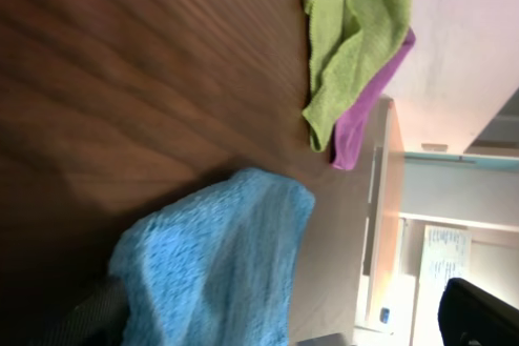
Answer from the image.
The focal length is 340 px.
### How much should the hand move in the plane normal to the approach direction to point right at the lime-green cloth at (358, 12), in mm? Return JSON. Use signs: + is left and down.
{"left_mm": -96, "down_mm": -67}

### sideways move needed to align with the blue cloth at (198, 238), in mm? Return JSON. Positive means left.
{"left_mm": 33}

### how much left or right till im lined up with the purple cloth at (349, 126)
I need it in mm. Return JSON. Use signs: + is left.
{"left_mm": -97}

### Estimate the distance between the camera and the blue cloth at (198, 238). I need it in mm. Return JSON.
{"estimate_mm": 139}

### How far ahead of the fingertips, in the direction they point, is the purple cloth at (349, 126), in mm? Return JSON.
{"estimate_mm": 393}

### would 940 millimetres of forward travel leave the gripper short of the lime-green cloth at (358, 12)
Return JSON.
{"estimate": false}

